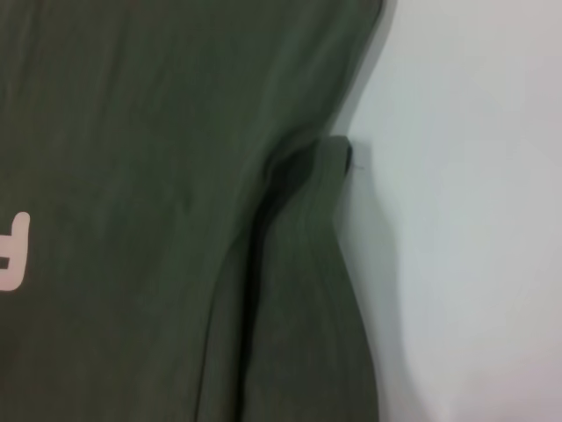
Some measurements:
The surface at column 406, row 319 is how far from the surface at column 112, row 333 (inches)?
6.0 in
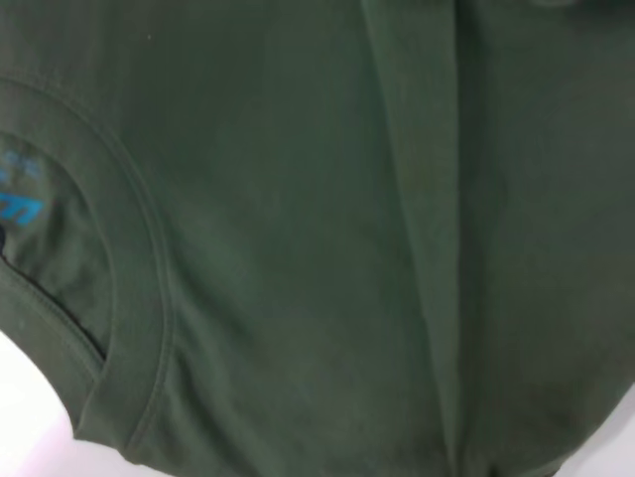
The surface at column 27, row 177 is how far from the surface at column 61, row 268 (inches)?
1.5 in
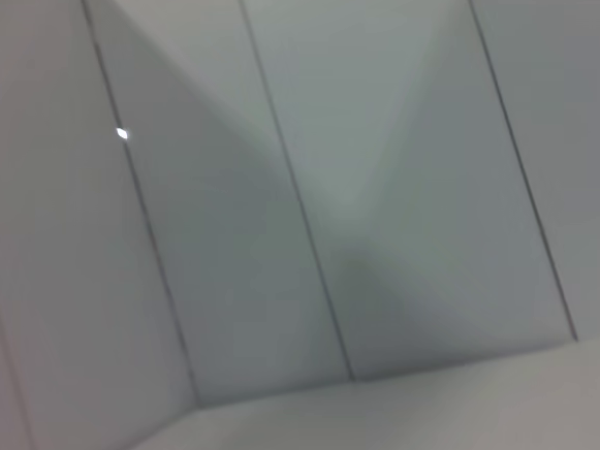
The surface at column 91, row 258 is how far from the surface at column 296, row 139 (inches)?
15.1 in
